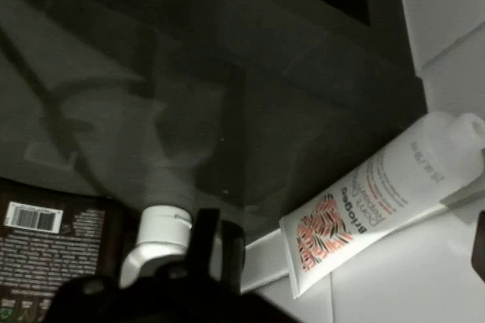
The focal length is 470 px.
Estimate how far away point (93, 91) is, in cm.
17.5
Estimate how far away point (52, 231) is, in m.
0.236
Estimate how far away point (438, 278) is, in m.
0.185
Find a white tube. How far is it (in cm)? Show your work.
Pixel: (381, 200)
Opposite edges: (359, 166), (403, 227)
Size in pixels = sqrt((403 - 359)^2 + (227 - 166)^2) = 75 px
True size ≈ 3.1 cm
Distance from the camera = focal length * true size / size in pixels = 470 * 3.1 / 75 = 19.4 cm
